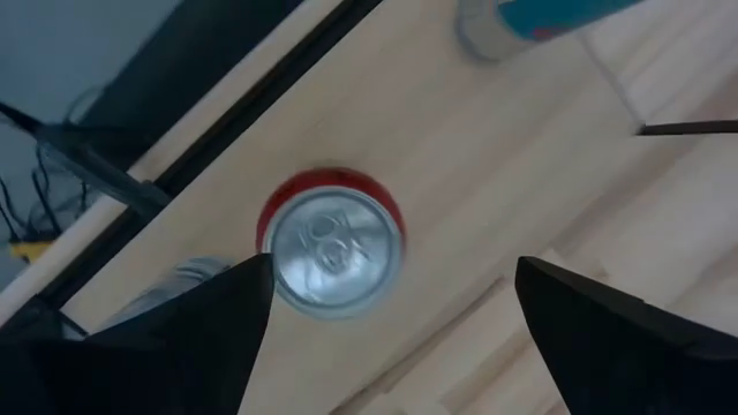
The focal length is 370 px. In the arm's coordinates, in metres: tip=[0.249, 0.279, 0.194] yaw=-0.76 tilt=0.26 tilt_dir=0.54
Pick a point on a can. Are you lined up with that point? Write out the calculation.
Can: at (329, 226)
Spot straight below the gripper: (390, 250)
Error right in the image ~ -0.024 m
Error up in the image ~ 0.011 m
Image right, in the arm's axes = (cos(yaw), sin(yaw)) = (cos(-0.76), sin(-0.76)) = (0.725, -0.689)
Image up, in the arm's axes = (-sin(yaw), cos(yaw)) = (0.689, 0.725)
Move = error right * image right + error up * image up = -0.024 * (0.725, -0.689) + 0.011 * (0.689, 0.725) = (-0.010, 0.025) m
Target = tip + move = (0.249, 0.279) + (-0.010, 0.025) = (0.239, 0.304) m
Length of the move = sqrt((-0.010)**2 + 0.025**2) = 0.027 m
Lined up (within 0.02 m)? 0.027 >= 0.02, so no
